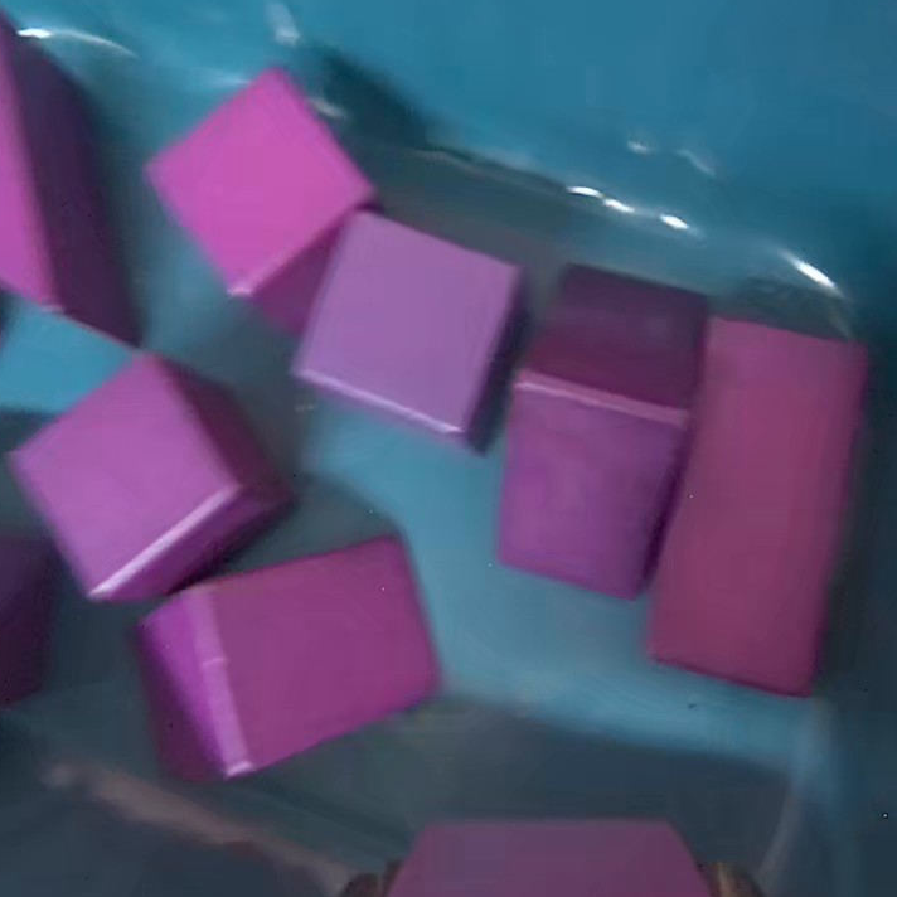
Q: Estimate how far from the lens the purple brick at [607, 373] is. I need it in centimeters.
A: 14.3 cm
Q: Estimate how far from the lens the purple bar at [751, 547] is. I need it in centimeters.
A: 14.7 cm
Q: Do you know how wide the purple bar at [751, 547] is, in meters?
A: 0.029 m
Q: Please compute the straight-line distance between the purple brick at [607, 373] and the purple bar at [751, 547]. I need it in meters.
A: 0.038 m
